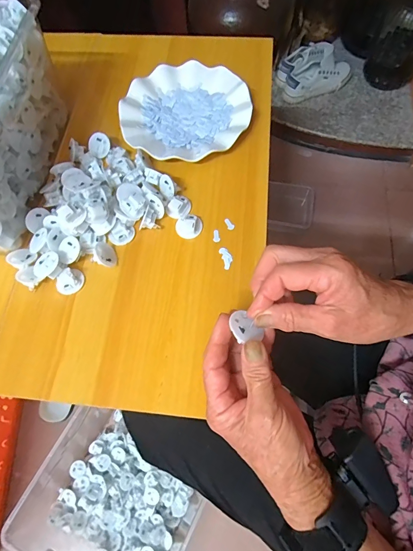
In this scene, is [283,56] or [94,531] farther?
[283,56]

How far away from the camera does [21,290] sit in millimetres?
398

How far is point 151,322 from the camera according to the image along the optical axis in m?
0.376

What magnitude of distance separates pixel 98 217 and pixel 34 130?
0.147 m

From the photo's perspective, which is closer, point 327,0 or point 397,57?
point 397,57

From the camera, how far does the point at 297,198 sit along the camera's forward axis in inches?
39.96

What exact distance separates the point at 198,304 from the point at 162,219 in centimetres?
12.4

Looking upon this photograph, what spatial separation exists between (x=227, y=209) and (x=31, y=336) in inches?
10.88

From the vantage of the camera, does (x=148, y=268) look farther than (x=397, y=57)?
No

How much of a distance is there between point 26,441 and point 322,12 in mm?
1669

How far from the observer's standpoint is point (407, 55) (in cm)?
102.1

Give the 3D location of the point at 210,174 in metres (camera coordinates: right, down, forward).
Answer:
(0.005, -0.138, 0.453)

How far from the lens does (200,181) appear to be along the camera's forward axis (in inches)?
17.69

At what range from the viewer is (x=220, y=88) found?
1.653 feet

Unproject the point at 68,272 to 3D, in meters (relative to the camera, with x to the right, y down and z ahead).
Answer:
(-0.161, -0.003, 0.390)

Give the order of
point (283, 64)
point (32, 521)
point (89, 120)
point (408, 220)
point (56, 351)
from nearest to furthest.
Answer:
point (56, 351) < point (89, 120) < point (32, 521) < point (408, 220) < point (283, 64)

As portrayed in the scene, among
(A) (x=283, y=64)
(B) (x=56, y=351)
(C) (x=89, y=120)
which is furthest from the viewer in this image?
(A) (x=283, y=64)

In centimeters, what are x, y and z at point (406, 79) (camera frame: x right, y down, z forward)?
(66.2, -64.9, 110.5)

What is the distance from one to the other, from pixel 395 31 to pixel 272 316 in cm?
121.6

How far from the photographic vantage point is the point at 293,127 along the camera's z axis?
3.607 ft

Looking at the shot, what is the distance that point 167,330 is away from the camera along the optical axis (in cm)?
37.3

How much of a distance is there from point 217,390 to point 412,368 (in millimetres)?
217

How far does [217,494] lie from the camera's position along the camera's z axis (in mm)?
369
